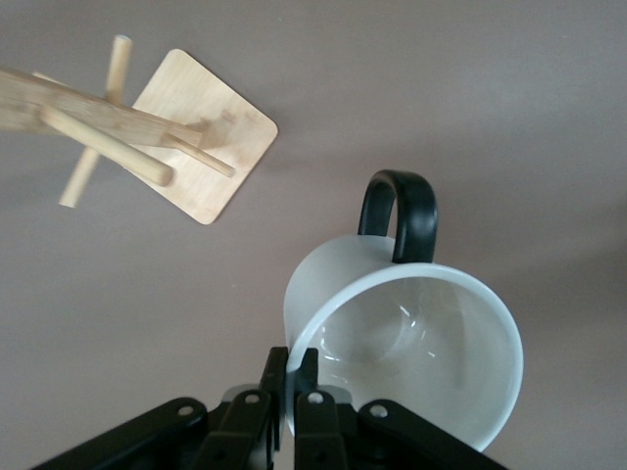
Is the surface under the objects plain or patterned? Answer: Plain, with no pattern
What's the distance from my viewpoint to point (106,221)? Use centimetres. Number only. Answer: 50.2
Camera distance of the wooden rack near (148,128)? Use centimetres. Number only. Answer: 31.6
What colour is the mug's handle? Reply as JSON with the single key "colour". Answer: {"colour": "black"}
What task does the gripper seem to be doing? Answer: Hanging a mug on a wooden rack
